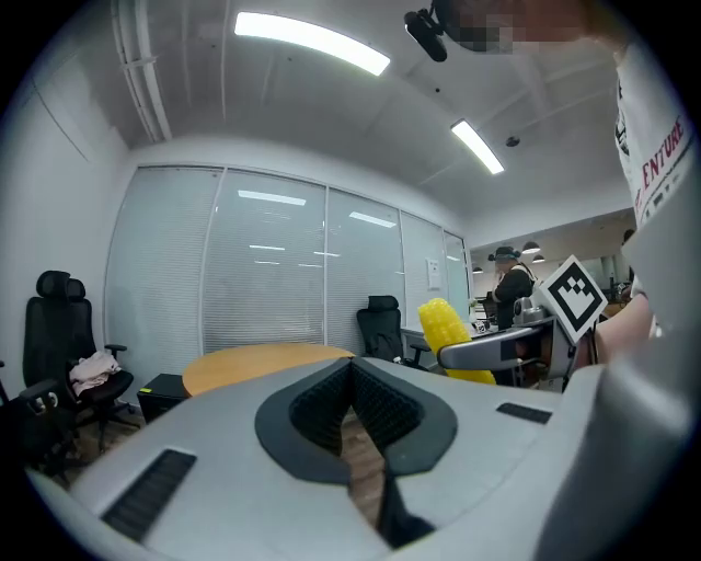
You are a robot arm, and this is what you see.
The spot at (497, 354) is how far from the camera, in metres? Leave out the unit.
0.117

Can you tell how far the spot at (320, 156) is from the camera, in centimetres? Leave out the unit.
170.3

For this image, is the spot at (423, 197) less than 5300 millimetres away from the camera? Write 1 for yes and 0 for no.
1

